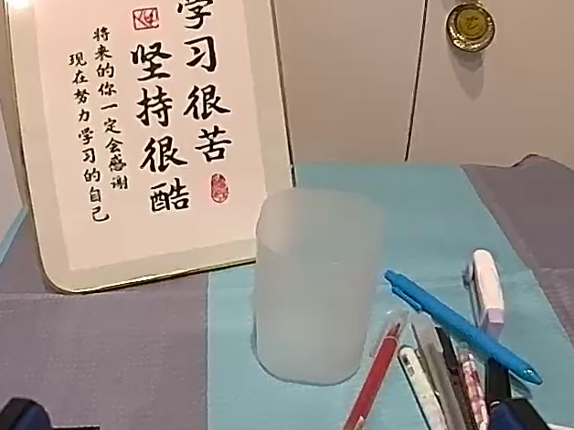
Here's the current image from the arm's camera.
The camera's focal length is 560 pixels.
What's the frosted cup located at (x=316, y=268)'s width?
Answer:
I'd say 6.2 centimetres.
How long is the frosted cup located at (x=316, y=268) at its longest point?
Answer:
Roughly 11.2 centimetres at its longest.
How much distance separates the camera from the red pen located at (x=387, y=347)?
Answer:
34.7 centimetres, roughly.
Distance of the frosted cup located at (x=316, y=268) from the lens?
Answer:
The camera is 27.2 centimetres from the frosted cup located at (x=316, y=268).
